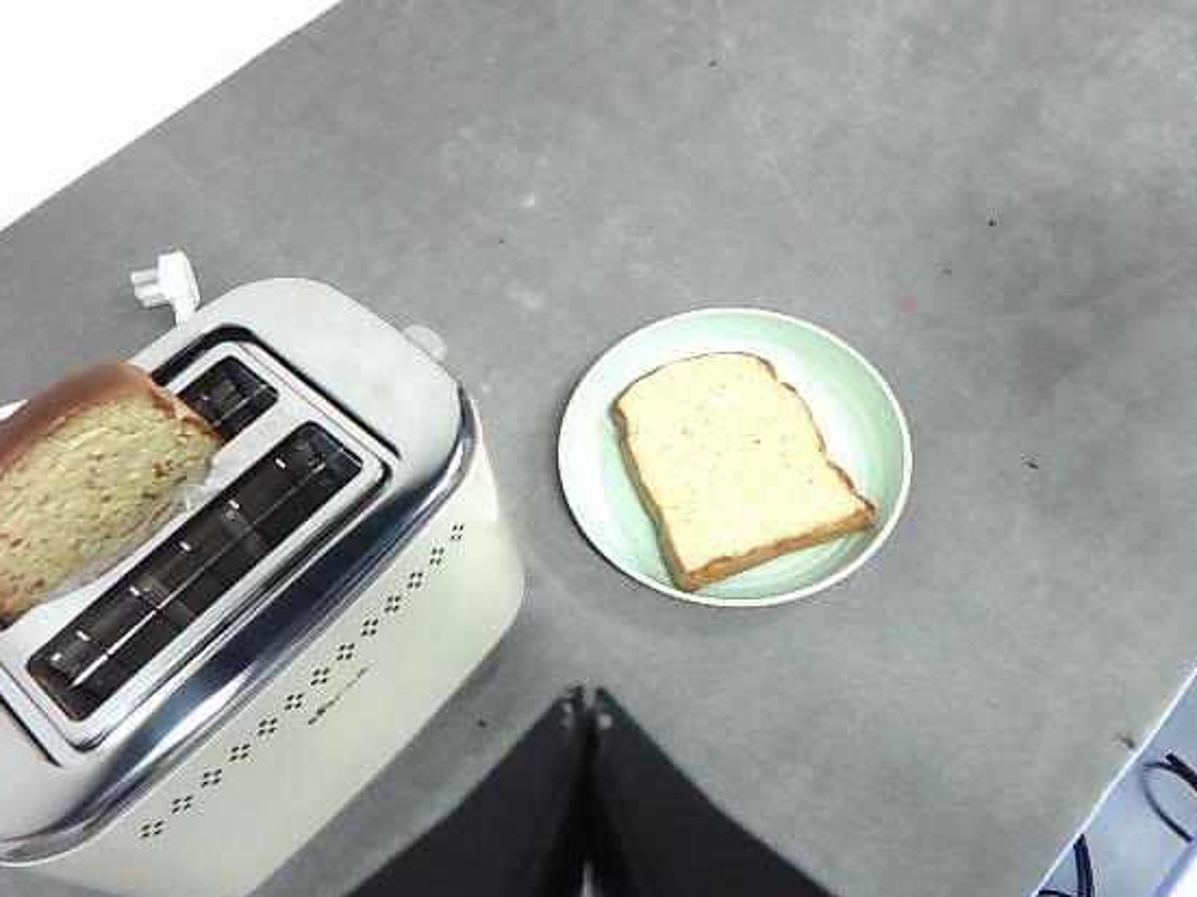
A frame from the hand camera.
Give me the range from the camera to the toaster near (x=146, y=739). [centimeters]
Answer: 34.7
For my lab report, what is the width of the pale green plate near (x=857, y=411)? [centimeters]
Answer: 20.3
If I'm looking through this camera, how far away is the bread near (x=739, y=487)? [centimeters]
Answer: 56.9
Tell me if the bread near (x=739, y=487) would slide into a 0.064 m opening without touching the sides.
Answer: no
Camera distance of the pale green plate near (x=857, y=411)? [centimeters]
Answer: 59.6
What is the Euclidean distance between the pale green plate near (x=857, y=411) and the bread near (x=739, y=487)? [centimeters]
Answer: 9.3
